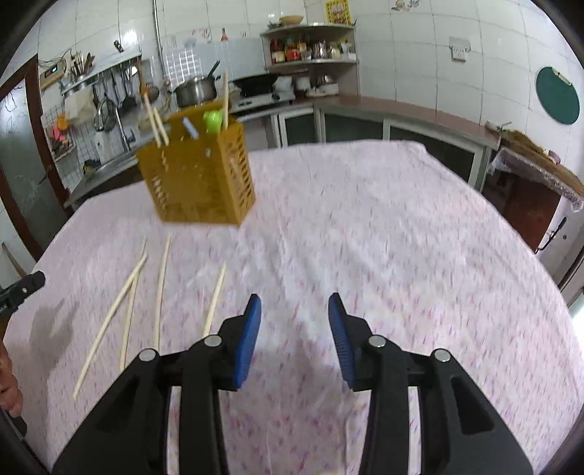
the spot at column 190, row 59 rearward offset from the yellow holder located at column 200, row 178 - 80.5 centimeters
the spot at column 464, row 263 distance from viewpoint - 20.5 centimeters
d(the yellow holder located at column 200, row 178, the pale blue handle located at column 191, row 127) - 9.8 centimeters
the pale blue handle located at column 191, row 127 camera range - 28.3 centimeters
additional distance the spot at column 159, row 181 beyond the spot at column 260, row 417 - 15.2 centimeters
